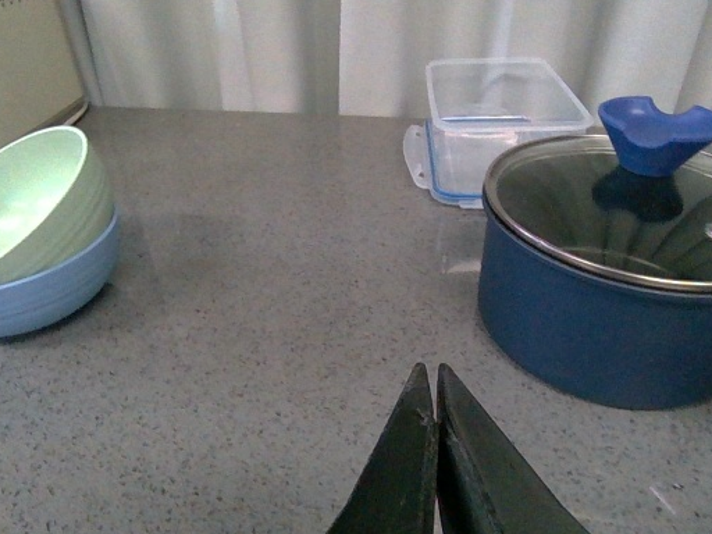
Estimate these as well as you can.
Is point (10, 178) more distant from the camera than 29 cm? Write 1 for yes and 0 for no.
1

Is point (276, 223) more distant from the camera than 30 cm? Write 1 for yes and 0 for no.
1

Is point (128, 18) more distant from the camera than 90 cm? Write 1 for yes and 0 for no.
0

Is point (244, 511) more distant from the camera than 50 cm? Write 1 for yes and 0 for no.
0

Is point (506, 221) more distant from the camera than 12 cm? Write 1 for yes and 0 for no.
1

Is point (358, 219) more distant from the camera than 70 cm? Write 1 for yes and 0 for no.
0

